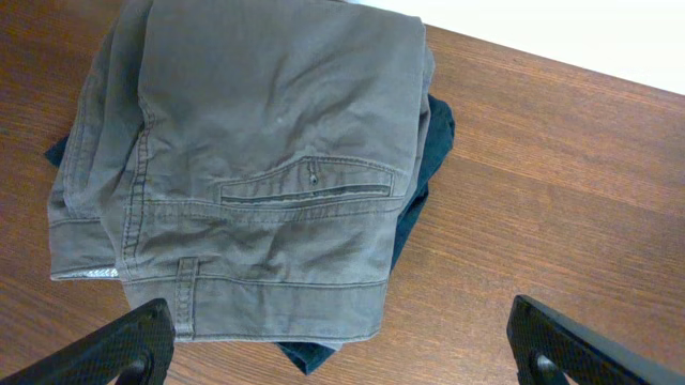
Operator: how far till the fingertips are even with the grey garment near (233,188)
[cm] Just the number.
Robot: 15.8
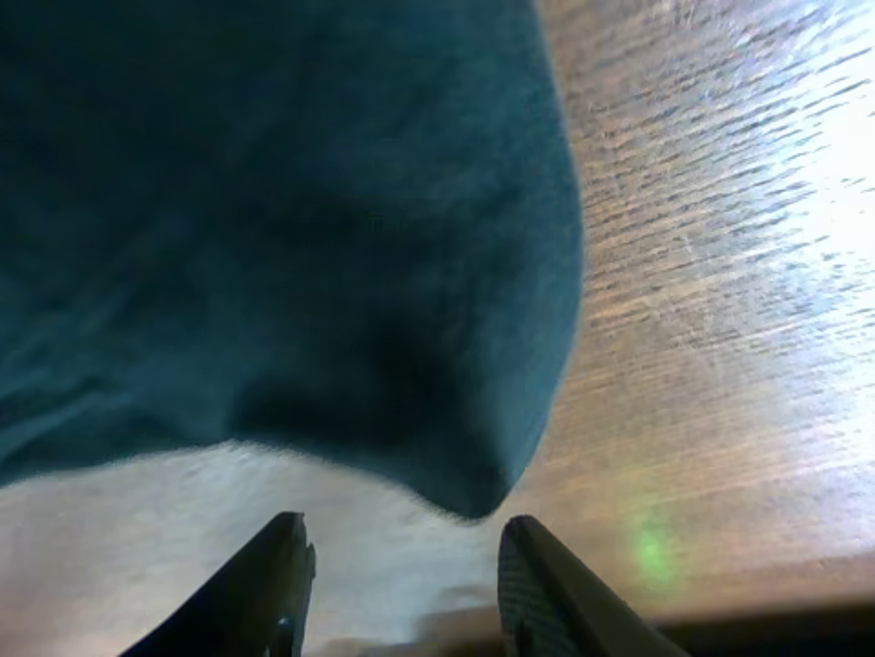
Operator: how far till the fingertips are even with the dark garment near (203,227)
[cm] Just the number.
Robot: 3.2
